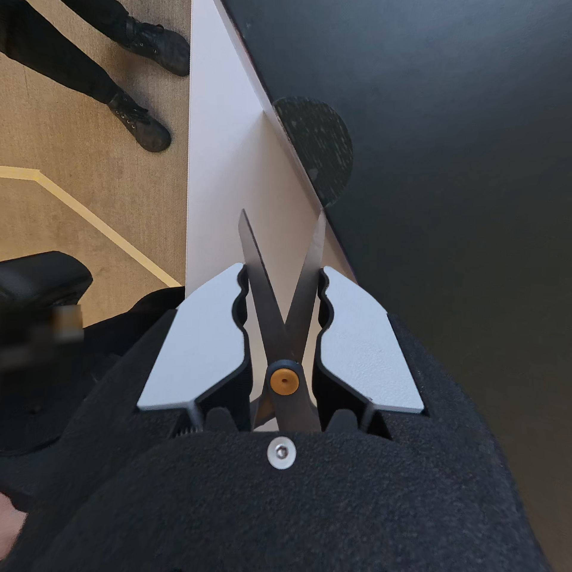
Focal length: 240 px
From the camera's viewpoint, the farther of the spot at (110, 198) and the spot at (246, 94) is the spot at (110, 198).
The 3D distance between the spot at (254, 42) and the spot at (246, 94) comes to 0.229 m.
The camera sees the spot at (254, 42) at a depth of 0.100 m.
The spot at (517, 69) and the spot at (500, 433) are 0.180 m apart.
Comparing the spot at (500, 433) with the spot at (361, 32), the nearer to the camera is the spot at (361, 32).
